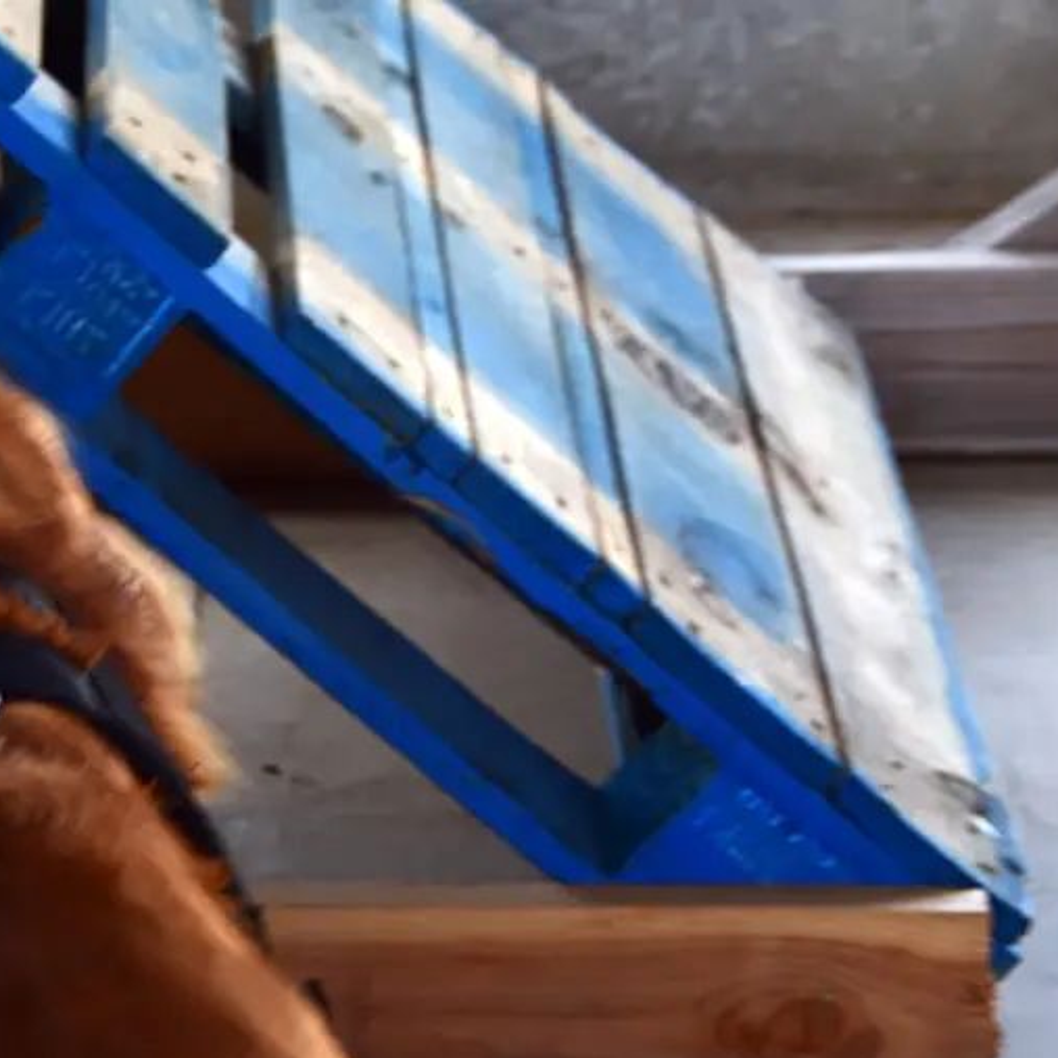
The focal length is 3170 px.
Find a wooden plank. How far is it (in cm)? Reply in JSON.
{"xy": [664, 1015], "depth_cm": 204.7}
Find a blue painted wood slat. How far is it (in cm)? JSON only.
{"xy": [860, 572], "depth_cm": 228.1}
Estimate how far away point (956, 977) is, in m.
2.018
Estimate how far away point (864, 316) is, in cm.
279.7
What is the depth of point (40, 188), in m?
1.970
